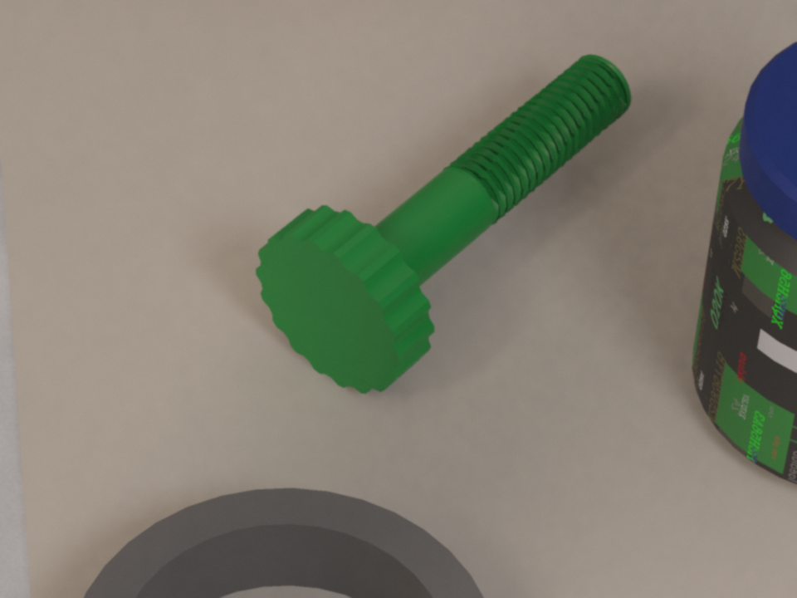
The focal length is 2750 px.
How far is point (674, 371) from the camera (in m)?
0.713
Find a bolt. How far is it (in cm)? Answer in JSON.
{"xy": [378, 271], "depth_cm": 67.4}
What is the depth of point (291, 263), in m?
0.688
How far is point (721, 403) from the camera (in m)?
0.685
